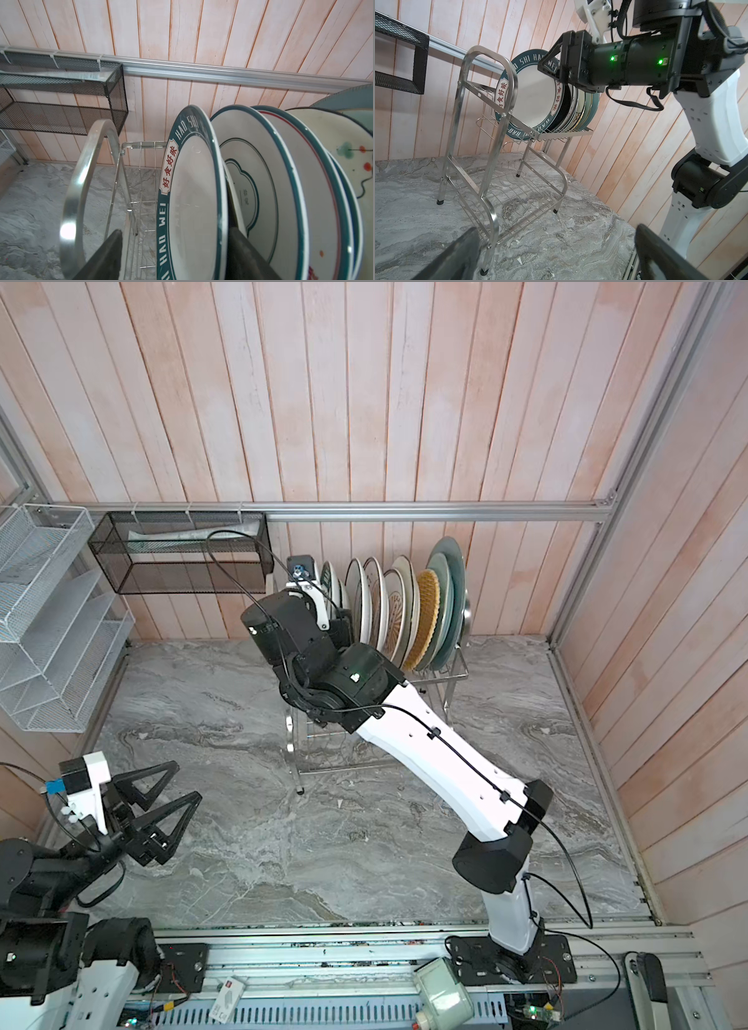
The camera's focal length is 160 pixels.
<question>From the wrist camera view, how far is the arched tube seen at (x=78, y=183) from the fingertips? A rough figure will do.</question>
<answer>9 cm</answer>
